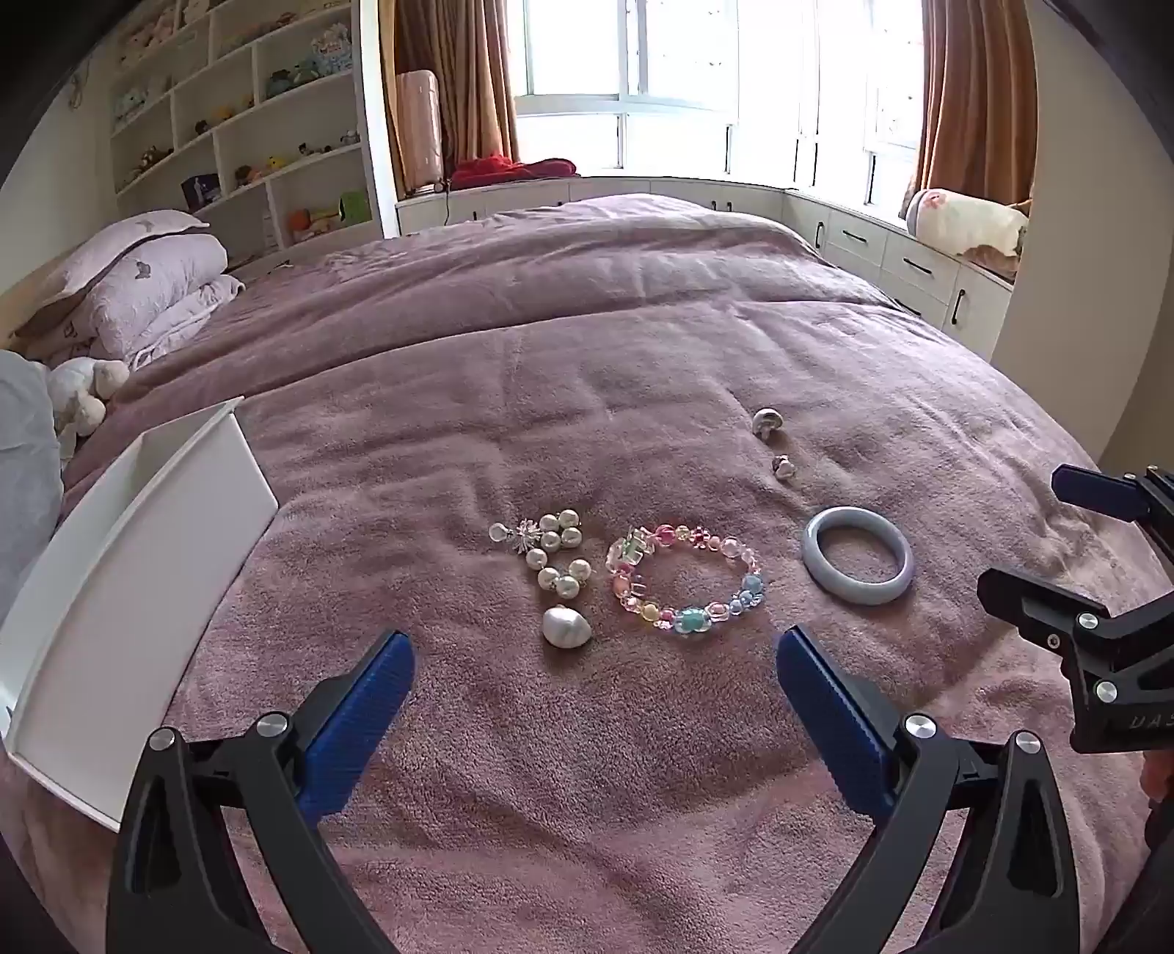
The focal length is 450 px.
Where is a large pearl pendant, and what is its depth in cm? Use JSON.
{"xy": [564, 627], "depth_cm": 20.1}
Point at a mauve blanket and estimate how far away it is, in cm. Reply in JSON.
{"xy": [633, 789], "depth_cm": 15.2}
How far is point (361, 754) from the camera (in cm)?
7.3
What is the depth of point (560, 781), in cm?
15.5
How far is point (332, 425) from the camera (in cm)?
35.5
